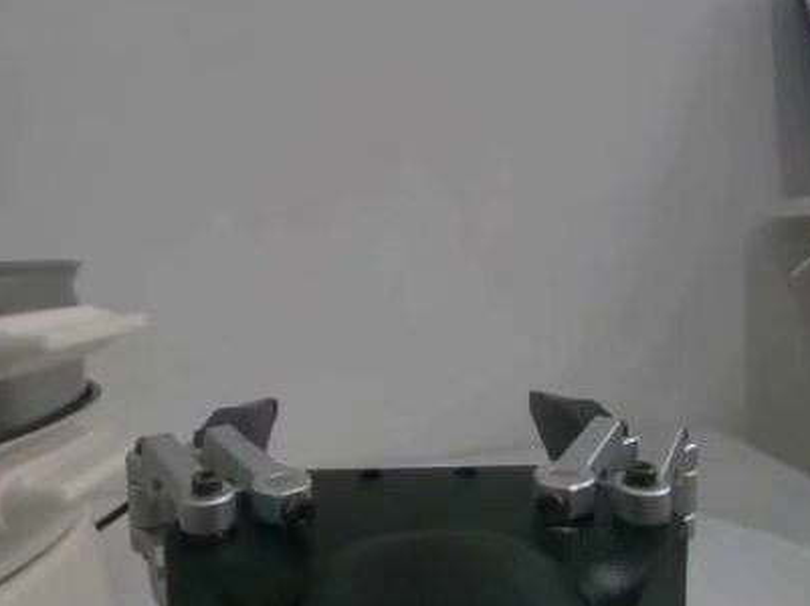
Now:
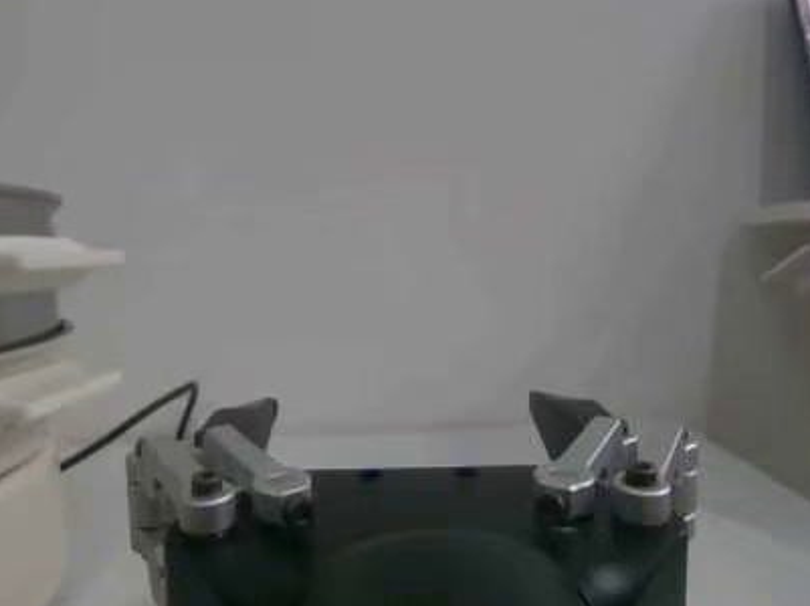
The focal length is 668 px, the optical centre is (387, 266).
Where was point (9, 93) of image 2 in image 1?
[20, 153]
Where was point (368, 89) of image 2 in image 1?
[375, 118]
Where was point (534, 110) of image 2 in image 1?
[543, 123]
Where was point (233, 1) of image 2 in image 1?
[233, 41]
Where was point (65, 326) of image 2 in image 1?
[93, 390]
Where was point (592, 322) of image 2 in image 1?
[622, 332]
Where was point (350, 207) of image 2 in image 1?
[367, 236]
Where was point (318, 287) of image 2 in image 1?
[341, 320]
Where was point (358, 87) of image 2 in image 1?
[365, 116]
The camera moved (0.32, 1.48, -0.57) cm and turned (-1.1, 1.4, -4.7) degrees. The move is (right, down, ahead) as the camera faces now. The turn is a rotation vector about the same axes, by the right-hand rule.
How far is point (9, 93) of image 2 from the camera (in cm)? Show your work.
Same point in image 1: (20, 153)
Lens distortion: small
With the camera's turn undone = (20, 153) rotated by (1.1, -1.4, 4.7) degrees = (8, 107)
Parallax in y = 107 - 93 = 14 px
Pixels from centre = 107 - 266 = -159 px
Depth = (focal length × move down - pixels from centre × move ahead) / parallax = (668 × 1.48 - (-159) × (-0.57)) / 14 = (988.64 - 90.63) / 14 = 898.01 / 14 = 64.1 cm
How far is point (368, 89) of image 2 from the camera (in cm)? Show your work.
Same point in image 1: (375, 118)
Lens distortion: small
With the camera's turn undone = (375, 118) rotated by (1.1, -1.4, 4.7) degrees = (371, 103)
Parallax in y = 103 - 89 = 14 px
Pixels from centre = 103 - 266 = -163 px
Depth = (focal length × move down - pixels from centre × move ahead) / parallax = (668 × 1.48 - (-163) × (-0.57)) / 14 = (988.64 - 92.91) / 14 = 895.73 / 14 = 64.0 cm
